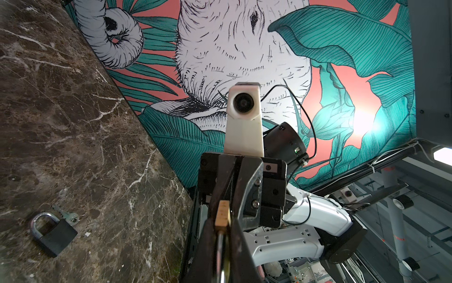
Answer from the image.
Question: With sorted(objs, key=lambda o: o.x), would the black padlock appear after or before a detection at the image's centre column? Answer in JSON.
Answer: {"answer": "before"}

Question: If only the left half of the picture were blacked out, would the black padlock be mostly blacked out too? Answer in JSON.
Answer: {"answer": "yes"}

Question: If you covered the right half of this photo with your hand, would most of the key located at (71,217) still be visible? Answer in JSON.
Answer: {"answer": "yes"}

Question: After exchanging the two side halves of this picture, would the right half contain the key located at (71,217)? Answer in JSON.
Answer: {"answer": "yes"}

